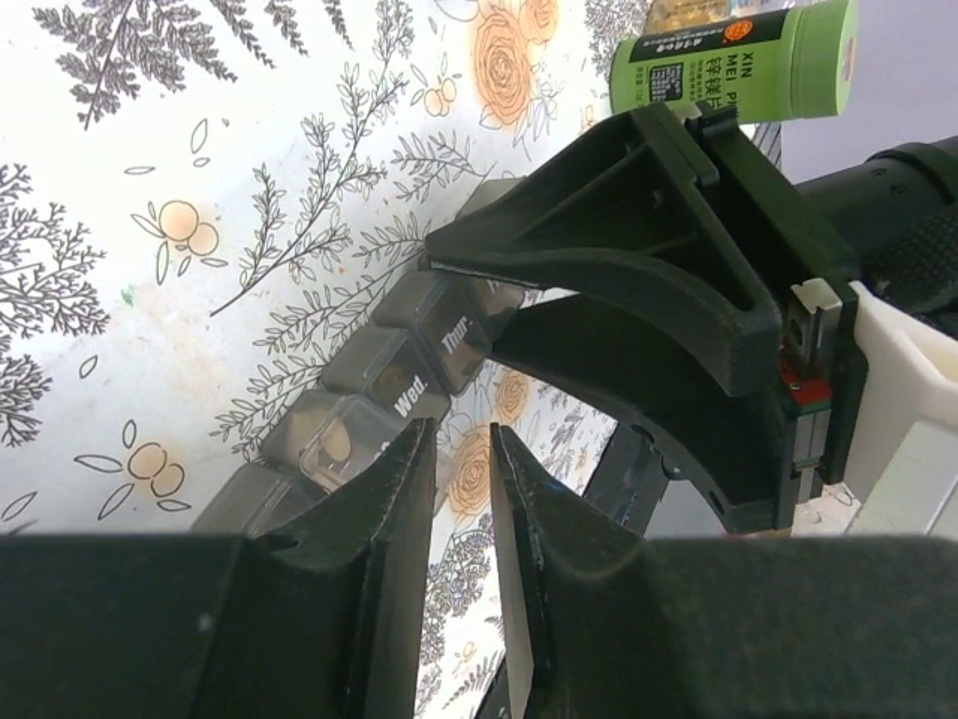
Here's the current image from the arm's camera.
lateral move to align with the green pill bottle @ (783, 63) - Right: 14.3 cm
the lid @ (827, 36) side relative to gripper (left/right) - Right
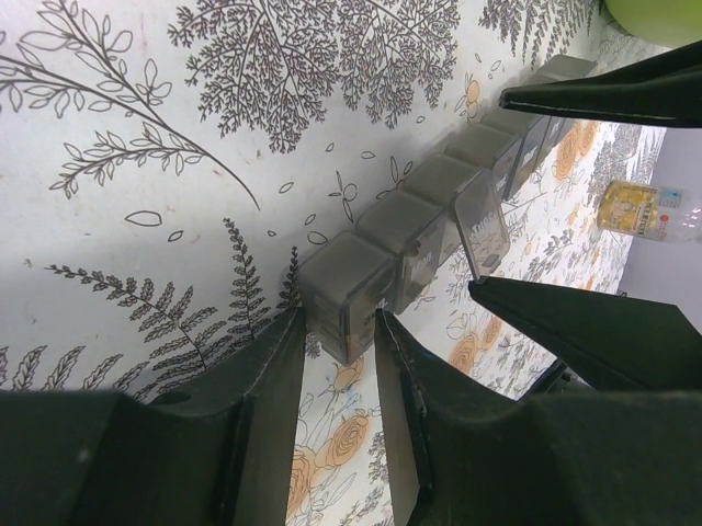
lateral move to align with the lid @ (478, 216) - Right: 5.6 cm
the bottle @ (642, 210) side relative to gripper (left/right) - Right
